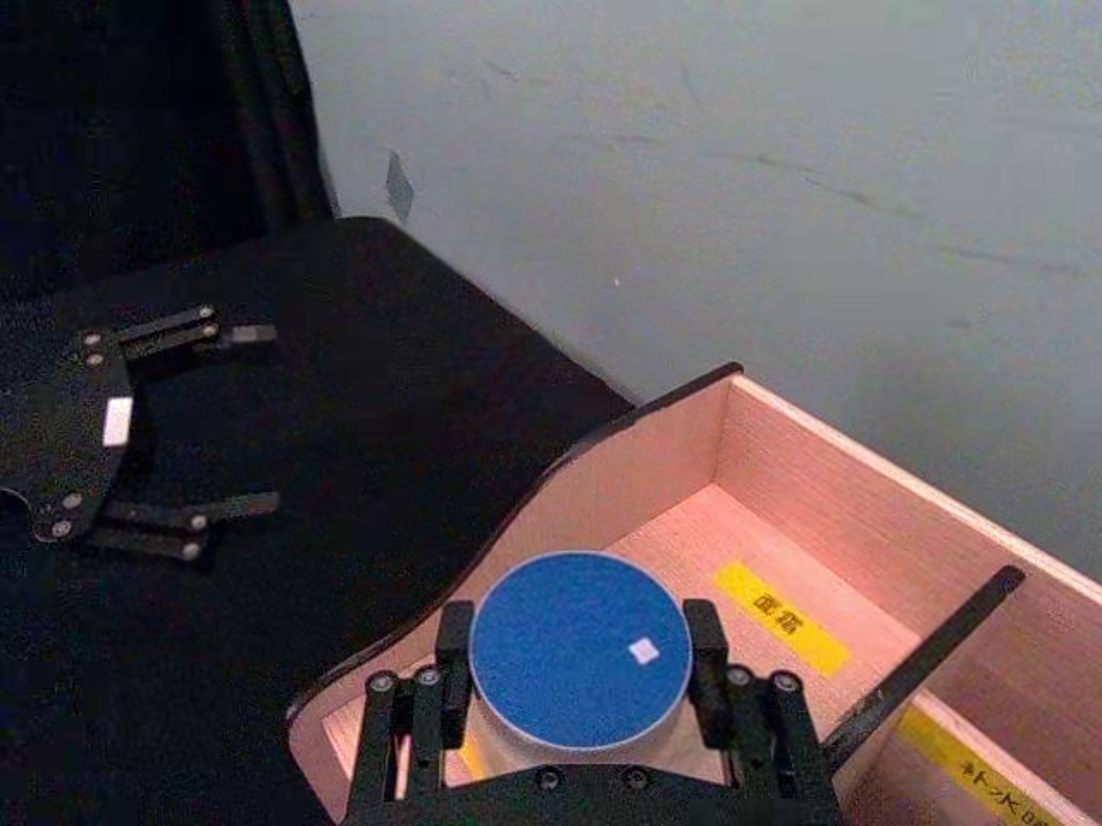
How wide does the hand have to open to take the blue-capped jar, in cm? 4.6 cm
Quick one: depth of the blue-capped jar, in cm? 14.1 cm
